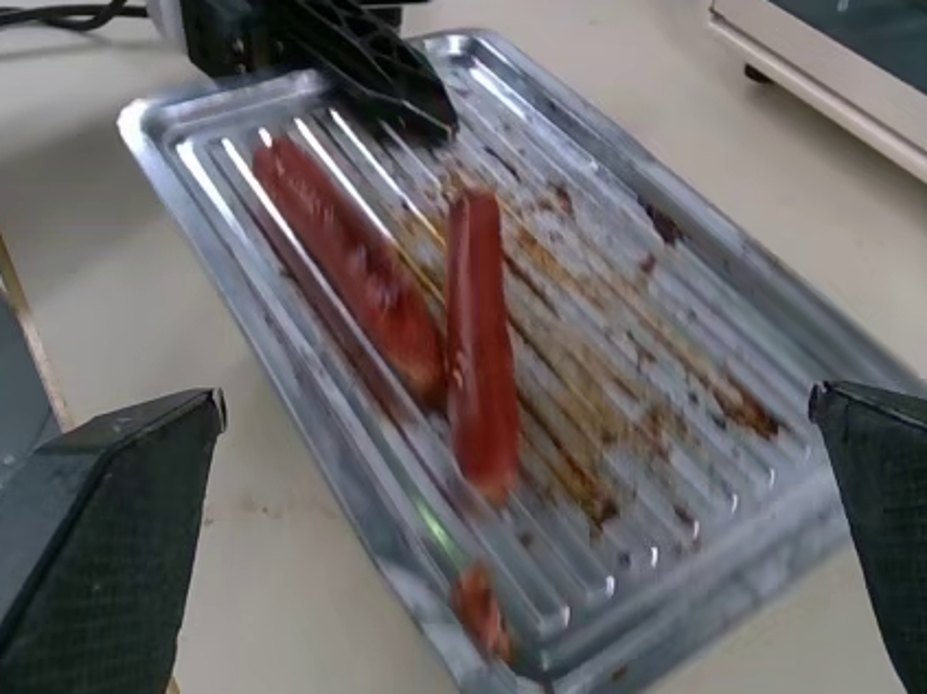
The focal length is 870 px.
<question>Say the depth of the sausages. (in meters) Round it. Reply in plain English.</question>
<answer>The distance from the camera to the sausages is 0.23 metres.</answer>
